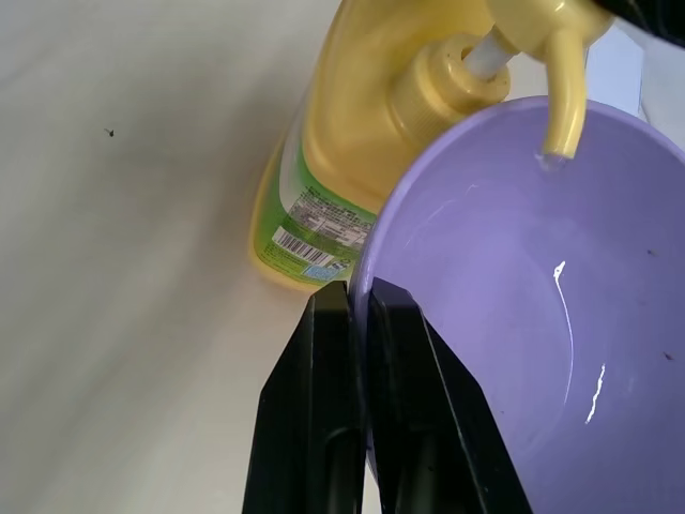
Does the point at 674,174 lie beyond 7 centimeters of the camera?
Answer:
Yes.
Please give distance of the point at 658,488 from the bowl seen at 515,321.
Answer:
Roughly 6.7 centimeters.
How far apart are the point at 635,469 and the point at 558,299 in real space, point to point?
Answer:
Just about 5.8 centimeters.
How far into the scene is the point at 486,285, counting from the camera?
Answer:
The point at 486,285 sits about 13.5 centimeters away.
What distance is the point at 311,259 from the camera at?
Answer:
19.6 centimeters.
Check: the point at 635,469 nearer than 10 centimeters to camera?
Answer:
No.
